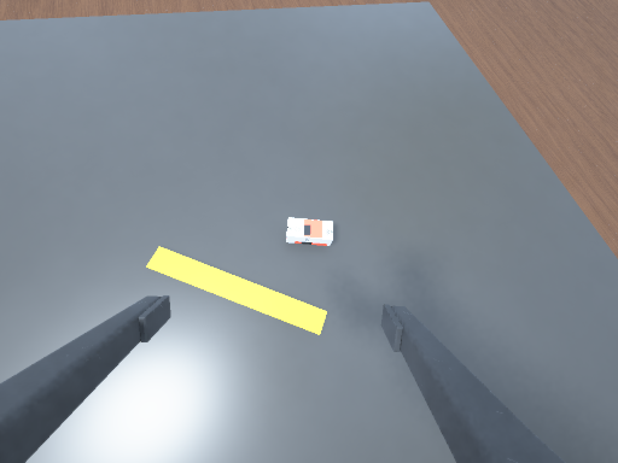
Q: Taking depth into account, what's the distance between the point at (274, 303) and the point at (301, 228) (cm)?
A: 12 cm.
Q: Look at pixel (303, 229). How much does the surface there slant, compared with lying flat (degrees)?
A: 0 deg.
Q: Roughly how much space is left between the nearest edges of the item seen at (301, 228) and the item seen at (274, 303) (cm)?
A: 8 cm.
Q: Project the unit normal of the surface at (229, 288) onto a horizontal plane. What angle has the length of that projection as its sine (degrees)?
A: 0 deg.
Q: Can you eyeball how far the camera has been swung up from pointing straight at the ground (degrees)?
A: 24 deg.
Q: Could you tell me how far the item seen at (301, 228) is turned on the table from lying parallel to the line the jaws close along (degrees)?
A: 1 deg.
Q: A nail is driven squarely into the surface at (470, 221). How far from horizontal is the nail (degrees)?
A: 90 deg.
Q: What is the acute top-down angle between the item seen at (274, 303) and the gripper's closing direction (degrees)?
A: 18 deg.
